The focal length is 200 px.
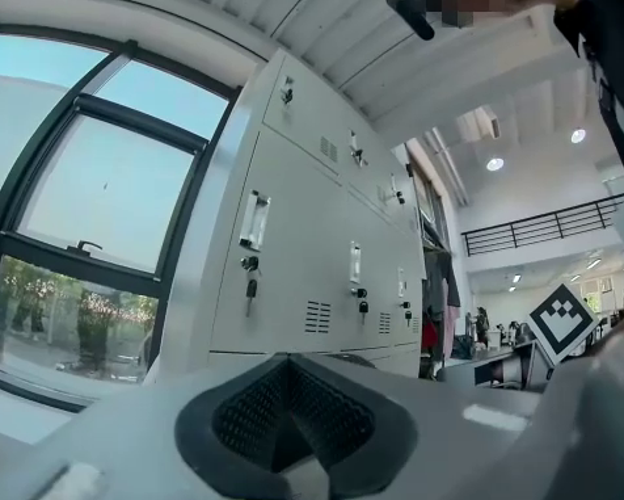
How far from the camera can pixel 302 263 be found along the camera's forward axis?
37.6 centimetres

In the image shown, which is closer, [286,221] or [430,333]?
[286,221]

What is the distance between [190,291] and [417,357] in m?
0.884

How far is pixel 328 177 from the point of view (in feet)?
1.621

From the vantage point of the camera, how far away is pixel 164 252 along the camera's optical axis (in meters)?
0.782

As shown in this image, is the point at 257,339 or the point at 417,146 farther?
the point at 417,146

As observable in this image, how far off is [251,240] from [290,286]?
108 millimetres

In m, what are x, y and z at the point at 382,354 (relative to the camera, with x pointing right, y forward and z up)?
(0.211, 0.531, -0.303)

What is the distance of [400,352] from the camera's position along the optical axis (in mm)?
622

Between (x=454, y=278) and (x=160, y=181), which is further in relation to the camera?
(x=454, y=278)

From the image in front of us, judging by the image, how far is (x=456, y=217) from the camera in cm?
583.4

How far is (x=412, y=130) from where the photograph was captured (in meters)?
1.612

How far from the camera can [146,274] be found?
69.7 cm

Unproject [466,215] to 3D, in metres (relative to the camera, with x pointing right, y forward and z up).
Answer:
(5.155, 5.861, 1.147)

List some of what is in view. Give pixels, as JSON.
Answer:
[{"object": "window", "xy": [58, 230]}]

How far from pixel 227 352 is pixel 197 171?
41.04 inches

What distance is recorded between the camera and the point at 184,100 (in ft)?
3.205

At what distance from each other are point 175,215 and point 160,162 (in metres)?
0.320
